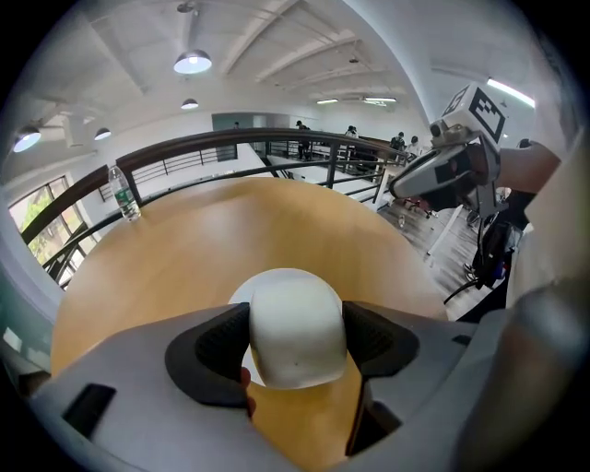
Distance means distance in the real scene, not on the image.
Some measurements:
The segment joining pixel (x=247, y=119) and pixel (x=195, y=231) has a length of 21.9 feet.
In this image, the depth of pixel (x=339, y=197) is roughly 1.5 feet.
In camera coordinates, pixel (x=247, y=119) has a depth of 15.3 feet.
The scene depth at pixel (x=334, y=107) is 17.3 feet.
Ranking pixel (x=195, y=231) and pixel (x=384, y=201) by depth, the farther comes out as pixel (x=384, y=201).
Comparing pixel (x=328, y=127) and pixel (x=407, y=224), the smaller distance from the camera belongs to pixel (x=407, y=224).
